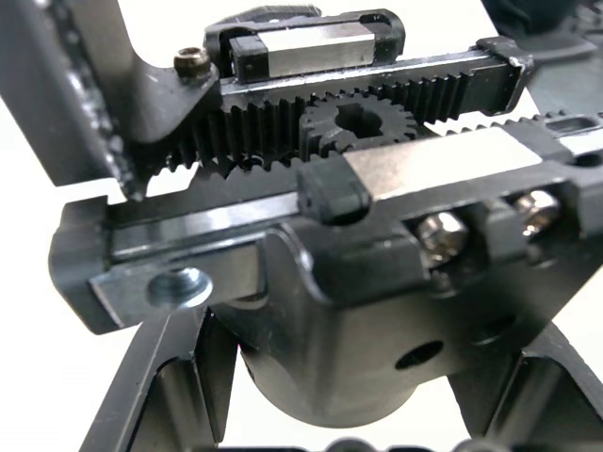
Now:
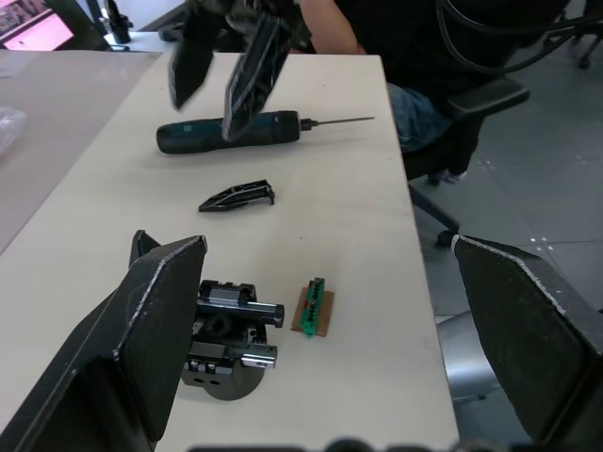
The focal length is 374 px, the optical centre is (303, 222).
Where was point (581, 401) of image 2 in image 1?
on the gripper
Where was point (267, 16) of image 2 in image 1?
out of view
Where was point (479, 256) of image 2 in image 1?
on the gripper
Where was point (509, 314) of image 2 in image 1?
on the gripper
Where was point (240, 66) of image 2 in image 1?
out of view
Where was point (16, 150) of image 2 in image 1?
out of view
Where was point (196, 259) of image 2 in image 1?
on the gripper
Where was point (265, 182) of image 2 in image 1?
out of view
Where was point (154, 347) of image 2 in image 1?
on the gripper
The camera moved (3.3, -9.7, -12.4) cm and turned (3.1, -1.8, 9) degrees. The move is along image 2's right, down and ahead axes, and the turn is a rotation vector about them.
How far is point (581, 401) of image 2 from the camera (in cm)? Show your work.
In image 1: it moves with the camera, so can't triangulate
Depth ≈ 6.1 cm
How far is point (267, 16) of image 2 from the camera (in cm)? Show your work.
In image 1: out of view, so can't triangulate
Depth ≈ 21.0 cm
